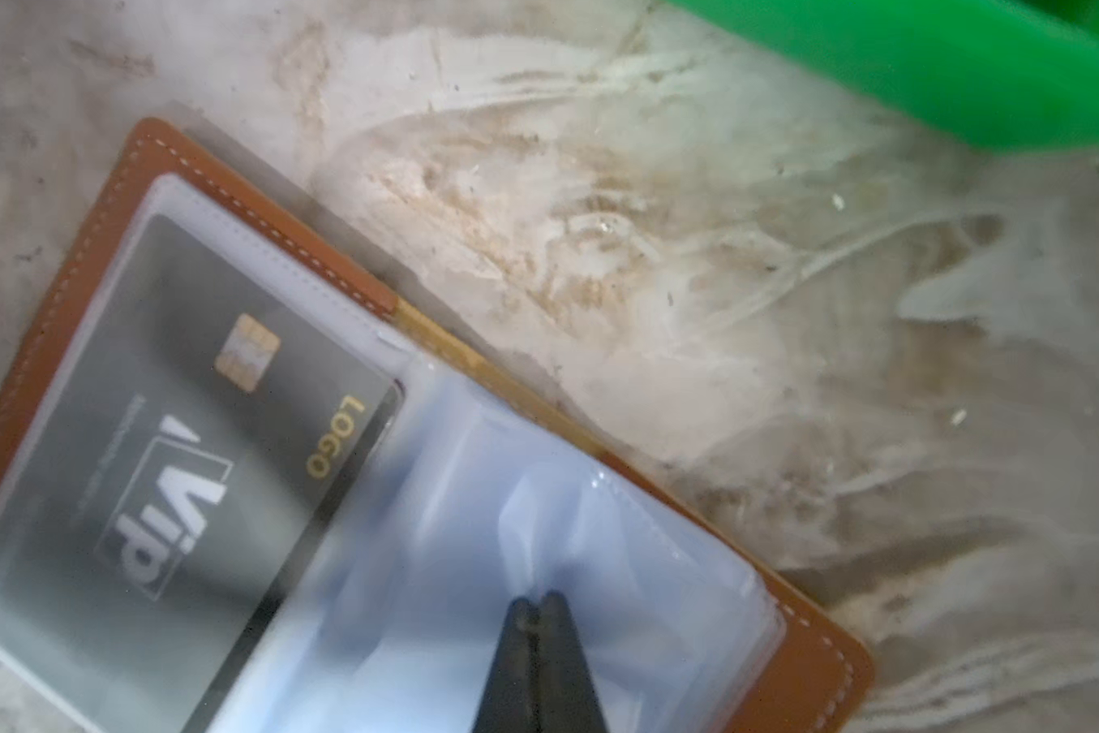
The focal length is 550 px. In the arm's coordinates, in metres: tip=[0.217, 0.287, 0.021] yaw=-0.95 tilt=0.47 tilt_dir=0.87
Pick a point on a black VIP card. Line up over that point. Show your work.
Black VIP card: at (211, 472)
Going straight down, the gripper lands at: (548, 603)
Offset right in the picture ≈ -0.059 m
Offset up in the picture ≈ 0.025 m
Picture right, in the arm's axes = (cos(yaw), sin(yaw)) = (cos(-0.95), sin(-0.95)) = (0.582, -0.813)
Picture up, in the arm's axes = (-sin(yaw), cos(yaw)) = (0.813, 0.582)
Move = offset right * picture right + offset up * picture up = -0.059 * (0.582, -0.813) + 0.025 * (0.813, 0.582) = (-0.014, 0.063) m
Target = tip + move = (0.217, 0.287) + (-0.014, 0.063) = (0.203, 0.350) m
Length of the move = sqrt((-0.014)^2 + 0.063^2) = 0.065 m
Lined up before moving (within 0.02 m)? 0.065 >= 0.02, so no
